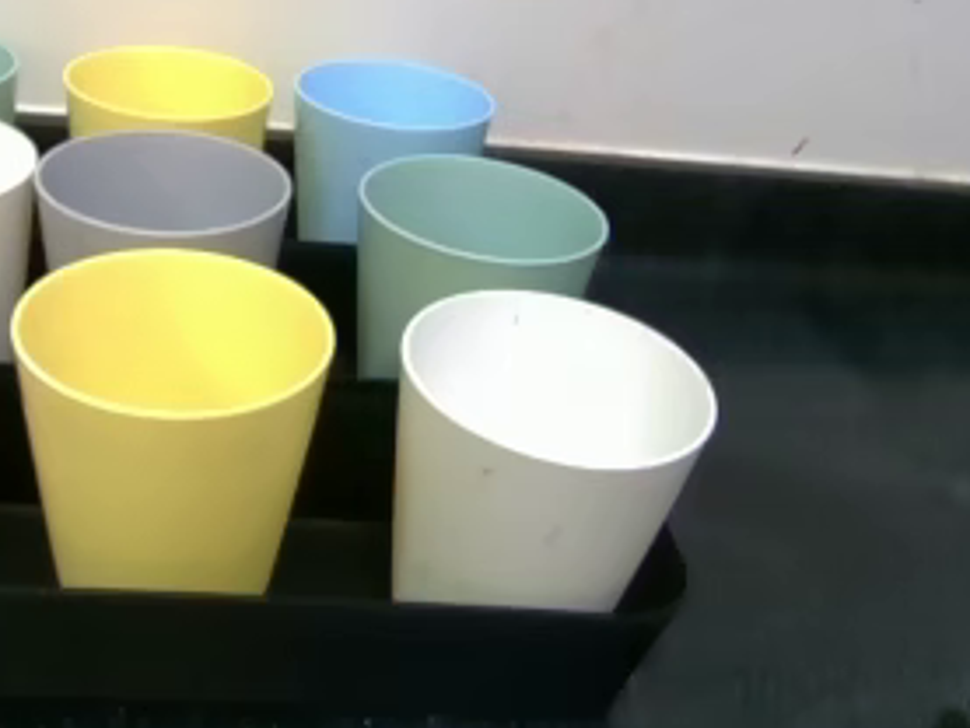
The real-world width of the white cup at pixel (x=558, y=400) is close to seven centimetres.
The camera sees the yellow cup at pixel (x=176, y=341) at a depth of thirty-one centimetres.
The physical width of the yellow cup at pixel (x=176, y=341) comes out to seven centimetres.
